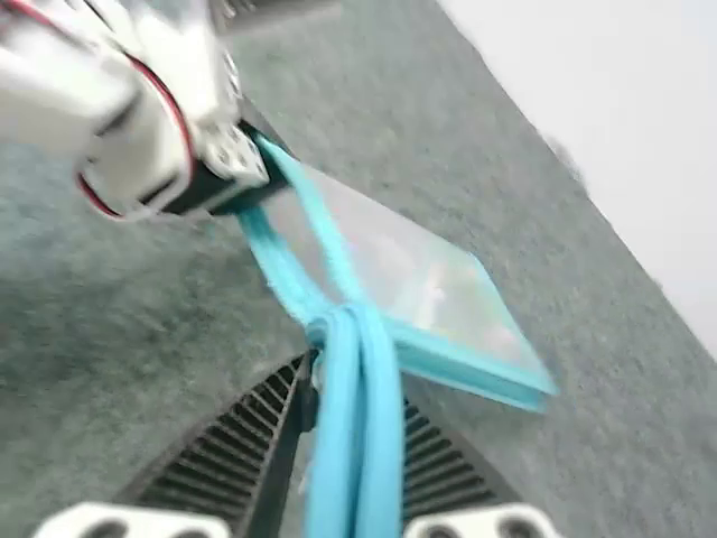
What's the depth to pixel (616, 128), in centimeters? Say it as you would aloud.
fifty-three centimetres
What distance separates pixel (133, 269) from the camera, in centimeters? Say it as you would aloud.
thirty centimetres
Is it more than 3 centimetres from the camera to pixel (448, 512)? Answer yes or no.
yes
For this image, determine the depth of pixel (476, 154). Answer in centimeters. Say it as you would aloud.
forty-nine centimetres
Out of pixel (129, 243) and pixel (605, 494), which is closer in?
pixel (129, 243)
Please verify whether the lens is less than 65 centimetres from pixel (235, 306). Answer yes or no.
yes
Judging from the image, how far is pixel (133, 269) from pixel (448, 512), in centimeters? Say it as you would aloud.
twenty-seven centimetres
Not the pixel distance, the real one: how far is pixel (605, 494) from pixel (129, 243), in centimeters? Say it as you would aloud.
thirty-six centimetres
